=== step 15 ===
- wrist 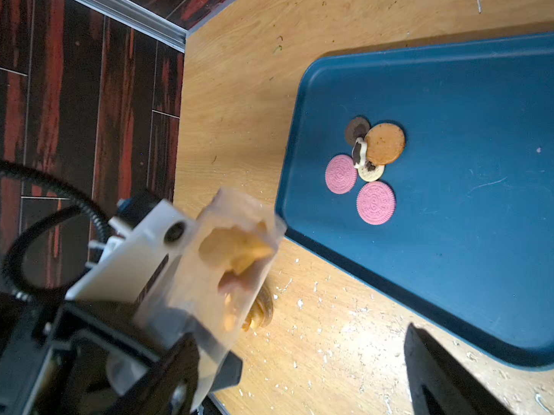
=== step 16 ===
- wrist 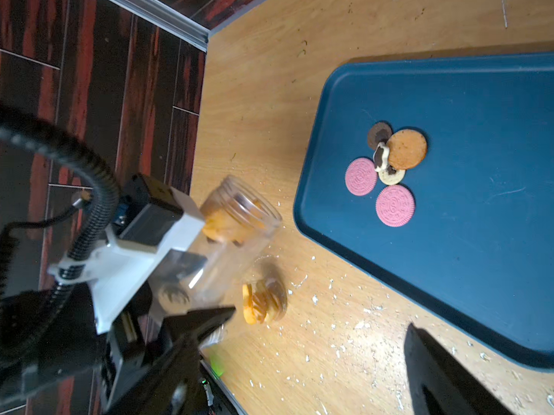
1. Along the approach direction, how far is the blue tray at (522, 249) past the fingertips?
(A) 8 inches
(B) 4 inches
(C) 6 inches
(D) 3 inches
(B)
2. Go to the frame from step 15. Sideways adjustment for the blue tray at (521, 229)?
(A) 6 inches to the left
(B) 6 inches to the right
(B)
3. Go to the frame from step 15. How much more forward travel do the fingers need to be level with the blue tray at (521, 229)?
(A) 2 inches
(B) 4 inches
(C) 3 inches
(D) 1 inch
(B)
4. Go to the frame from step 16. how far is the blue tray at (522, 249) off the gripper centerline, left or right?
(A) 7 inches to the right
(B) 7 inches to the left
(A)
